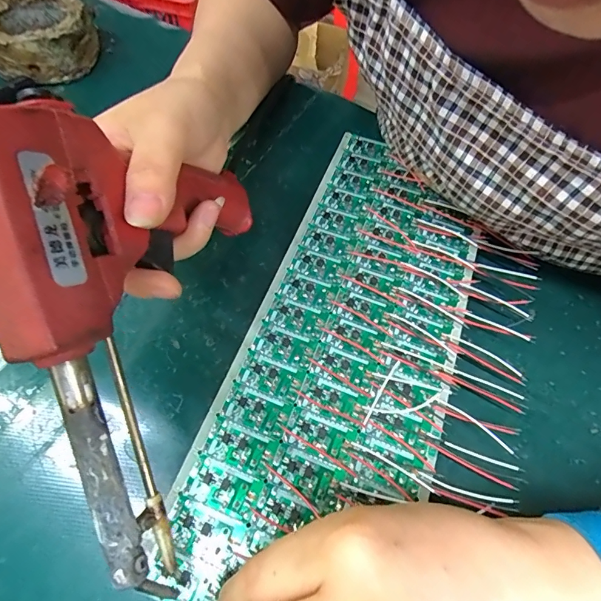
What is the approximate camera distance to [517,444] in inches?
8.95

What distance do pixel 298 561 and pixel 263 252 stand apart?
0.593 feet

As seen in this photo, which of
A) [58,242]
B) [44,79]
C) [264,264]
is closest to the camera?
[58,242]

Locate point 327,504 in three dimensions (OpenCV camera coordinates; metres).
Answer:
(0.013, 0.096, 0.200)

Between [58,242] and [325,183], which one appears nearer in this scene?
[58,242]

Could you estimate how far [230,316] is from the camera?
25.3 centimetres

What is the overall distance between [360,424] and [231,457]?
0.221 ft

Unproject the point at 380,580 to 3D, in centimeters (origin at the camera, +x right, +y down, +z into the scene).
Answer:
(2.4, 8.1, 12.5)

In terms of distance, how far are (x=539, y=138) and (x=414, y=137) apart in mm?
71

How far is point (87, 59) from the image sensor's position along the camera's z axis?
348 mm

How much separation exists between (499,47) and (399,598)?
0.218 meters

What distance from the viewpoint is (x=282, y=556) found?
0.474 ft

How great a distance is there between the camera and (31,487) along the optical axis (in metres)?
0.206

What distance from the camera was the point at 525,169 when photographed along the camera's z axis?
204mm

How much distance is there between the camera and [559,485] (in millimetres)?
218

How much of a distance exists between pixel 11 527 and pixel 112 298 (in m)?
0.134

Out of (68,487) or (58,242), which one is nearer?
(58,242)

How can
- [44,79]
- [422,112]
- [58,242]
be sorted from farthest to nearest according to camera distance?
[44,79] → [422,112] → [58,242]

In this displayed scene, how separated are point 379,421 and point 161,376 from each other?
12.2cm

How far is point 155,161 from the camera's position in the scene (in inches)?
6.50

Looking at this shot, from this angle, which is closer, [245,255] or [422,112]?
[422,112]

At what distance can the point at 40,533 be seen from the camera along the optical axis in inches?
7.84

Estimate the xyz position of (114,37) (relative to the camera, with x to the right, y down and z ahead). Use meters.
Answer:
(-0.175, -0.248, 0.374)
